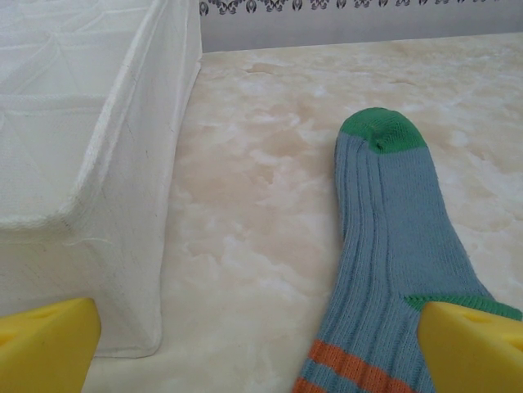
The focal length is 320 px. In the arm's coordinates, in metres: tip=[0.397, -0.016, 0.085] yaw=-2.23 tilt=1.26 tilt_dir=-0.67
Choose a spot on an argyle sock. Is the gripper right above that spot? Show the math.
Argyle sock: pixel (404, 259)
Spot straight below the gripper: (252, 390)
Offset right in the picture ≈ 0.083 m
Offset up in the picture ≈ 0.062 m
Picture right, in the arm's axes = (cos(yaw), sin(yaw)) = (cos(-2.23), sin(-2.23)) = (-0.612, -0.790)
Picture up, in the arm's axes = (-sin(yaw), cos(yaw)) = (0.790, -0.612)
Move = offset right × picture right + offset up × picture up = 0.083 × (-0.612, -0.790) + 0.062 × (0.790, -0.612) = (-0.002, -0.104) m
New position = tip + move = (0.397, -0.016) + (-0.002, -0.104) = (0.395, -0.120) m
Length of the move = √((-0.002)² + (-0.104)²) = 0.104 m
Lined up (within 0.02 m)? 0.104 ≥ 0.02, so no
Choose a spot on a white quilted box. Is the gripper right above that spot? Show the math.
White quilted box: pixel (96, 77)
Spot straight below the gripper: (252, 390)
Offset right in the picture ≈ -0.112 m
Offset up in the picture ≈ 0.174 m
Picture right, in the arm's axes = (cos(yaw), sin(yaw)) = (cos(-2.23), sin(-2.23)) = (-0.612, -0.790)
Picture up, in the arm's axes = (-sin(yaw), cos(yaw)) = (0.790, -0.612)
Move = offset right × picture right + offset up × picture up = -0.112 × (-0.612, -0.790) + 0.174 × (0.790, -0.612) = (0.206, -0.018) m
New position = tip + move = (0.397, -0.016) + (0.206, -0.018) = (0.603, -0.034) m
Length of the move = √(0.206² + (-0.018)²) = 0.207 m
Lined up (within 0.02 m)? 0.207 ≥ 0.02, so no
